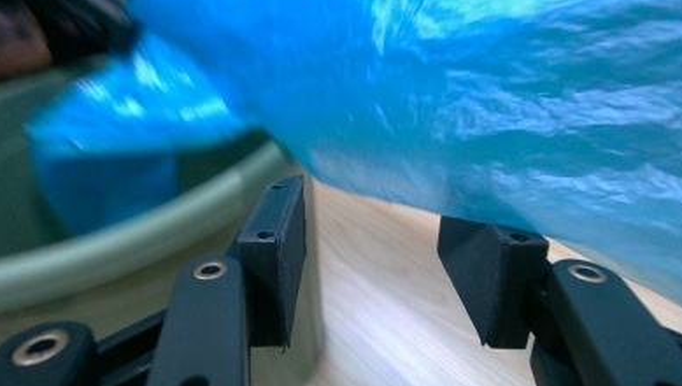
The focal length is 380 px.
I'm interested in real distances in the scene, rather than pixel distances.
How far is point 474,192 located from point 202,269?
0.05 m

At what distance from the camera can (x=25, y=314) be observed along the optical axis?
3.86 inches

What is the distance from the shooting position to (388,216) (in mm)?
397

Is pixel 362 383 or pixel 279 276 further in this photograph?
pixel 362 383

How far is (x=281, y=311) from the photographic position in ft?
0.25

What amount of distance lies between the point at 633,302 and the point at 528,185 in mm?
29

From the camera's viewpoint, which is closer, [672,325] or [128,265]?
[128,265]

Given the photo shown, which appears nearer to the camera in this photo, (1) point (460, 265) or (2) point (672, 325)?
(1) point (460, 265)

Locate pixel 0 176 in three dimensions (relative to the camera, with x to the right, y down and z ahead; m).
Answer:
(-0.200, -0.010, 0.220)

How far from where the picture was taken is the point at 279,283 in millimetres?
74

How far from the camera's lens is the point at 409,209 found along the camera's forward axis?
1.320ft

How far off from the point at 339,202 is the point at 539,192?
1.143 feet

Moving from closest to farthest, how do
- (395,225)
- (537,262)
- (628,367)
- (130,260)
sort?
(628,367) → (537,262) → (130,260) → (395,225)

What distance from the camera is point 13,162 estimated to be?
0.736 feet

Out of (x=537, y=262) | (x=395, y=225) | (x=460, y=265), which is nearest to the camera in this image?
(x=537, y=262)

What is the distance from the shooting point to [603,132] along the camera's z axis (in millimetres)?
70

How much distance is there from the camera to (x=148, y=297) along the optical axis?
0.385 ft

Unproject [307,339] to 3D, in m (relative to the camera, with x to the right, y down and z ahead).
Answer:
(-0.022, 0.097, 0.252)

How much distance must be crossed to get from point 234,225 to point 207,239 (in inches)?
0.41

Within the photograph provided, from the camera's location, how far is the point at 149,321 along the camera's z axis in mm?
66

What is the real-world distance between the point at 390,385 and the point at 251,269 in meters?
0.23

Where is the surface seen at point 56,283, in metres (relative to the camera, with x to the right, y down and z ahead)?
(-0.082, 0.026, 0.108)

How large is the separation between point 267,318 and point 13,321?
0.07 metres
